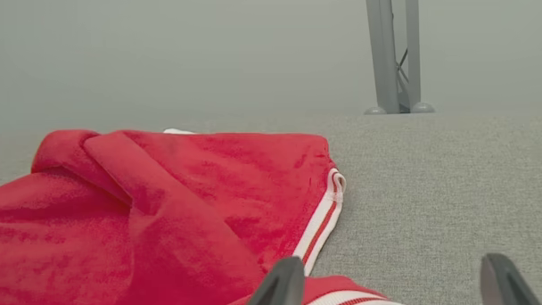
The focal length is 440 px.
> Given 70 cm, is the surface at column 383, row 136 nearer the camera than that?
Yes.
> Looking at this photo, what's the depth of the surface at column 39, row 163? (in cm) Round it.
Roughly 28 cm.
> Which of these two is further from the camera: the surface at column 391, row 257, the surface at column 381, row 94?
The surface at column 381, row 94.
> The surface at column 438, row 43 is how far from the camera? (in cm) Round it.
Roughly 64 cm.
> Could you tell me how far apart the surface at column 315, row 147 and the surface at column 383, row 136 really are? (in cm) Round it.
Roughly 9 cm.
